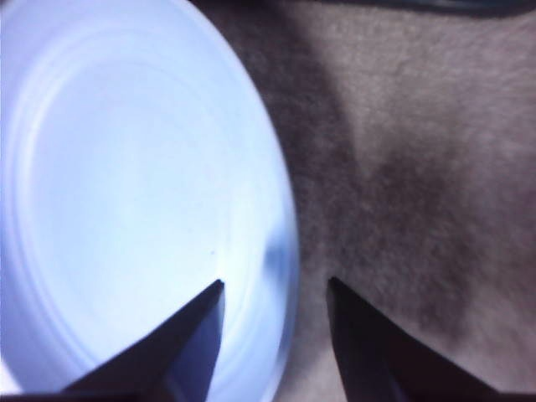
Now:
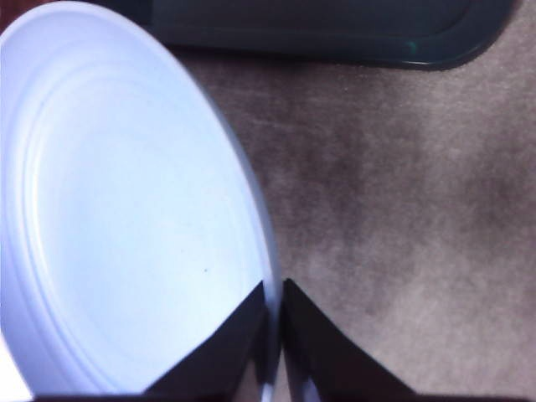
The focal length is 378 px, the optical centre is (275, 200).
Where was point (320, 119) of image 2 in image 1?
[310, 88]
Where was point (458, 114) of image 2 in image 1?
[522, 89]
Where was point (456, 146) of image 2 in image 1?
[515, 139]
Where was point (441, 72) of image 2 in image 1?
[499, 20]
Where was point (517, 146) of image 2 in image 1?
out of view
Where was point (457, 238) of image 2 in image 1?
[504, 275]
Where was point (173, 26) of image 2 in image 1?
out of view
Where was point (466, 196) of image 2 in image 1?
[522, 215]
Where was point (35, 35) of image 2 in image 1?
out of view
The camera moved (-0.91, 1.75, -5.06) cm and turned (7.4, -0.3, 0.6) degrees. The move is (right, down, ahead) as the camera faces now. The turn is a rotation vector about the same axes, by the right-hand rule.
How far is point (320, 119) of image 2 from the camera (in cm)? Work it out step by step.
Match in image 1: (310, 88)
Lens distortion: small
With the camera's turn undone = (310, 88) rotated by (-7.4, 0.3, -0.6) degrees = (310, 139)
Shift in y = 139 - 119 = 20 px
Pixels from centre = 139 - 200 = -61 px
Depth = (focal length * move down - pixels from centre * move ahead) / shift = (378 * 1.75 - (-61) * (-5.06)) / 20 = (661.5 - 308.66) / 20 = 352.84 / 20 = 17.6 cm
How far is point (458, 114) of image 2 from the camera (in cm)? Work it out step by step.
Match in image 1: (522, 89)
Lens distortion: small
With the camera's turn undone = (522, 89) rotated by (-7.4, 0.3, -0.6) degrees = (517, 138)
Shift in x = 517 - 458 = 59 px
Pixels from centre = 517 - 275 = 242 px
Depth = (focal length * move right - pixels from centre * move ahead) / shift = (378 * (-0.91) - 242 * (-5.06)) / 59 = (-343.98 - (-1224.52)) / 59 = 880.54 / 59 = 14.9 cm
